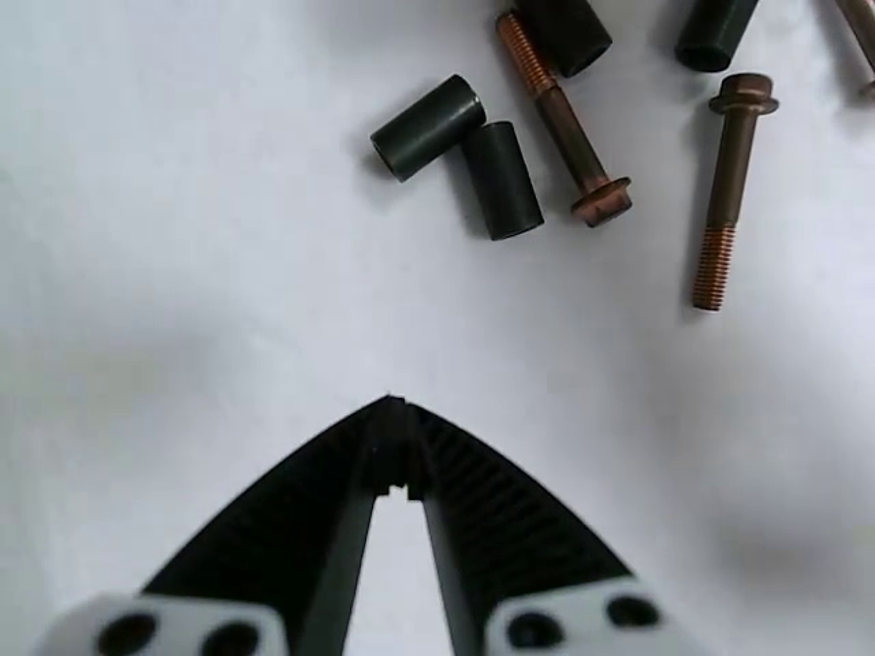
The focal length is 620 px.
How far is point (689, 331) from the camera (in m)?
0.206
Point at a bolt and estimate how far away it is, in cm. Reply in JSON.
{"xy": [562, 115], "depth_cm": 19.8}
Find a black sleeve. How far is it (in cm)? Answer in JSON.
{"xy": [425, 126], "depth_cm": 19.2}
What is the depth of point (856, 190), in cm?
20.7
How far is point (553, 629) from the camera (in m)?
0.075
